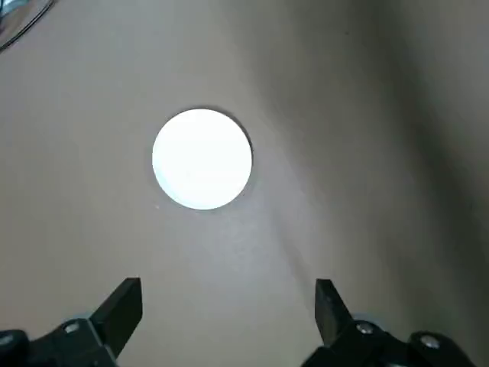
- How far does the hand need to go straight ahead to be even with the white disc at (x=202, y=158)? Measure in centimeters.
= 41
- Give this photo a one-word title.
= Circle
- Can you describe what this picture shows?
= A bright white round object sits on a plain greyish surface, with two dark gripper fingers at the bottom and a bit of dark cable in the top left corner.
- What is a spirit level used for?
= It is used to check whether a surface is perfectly horizontal or vertical.
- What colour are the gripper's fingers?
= Black
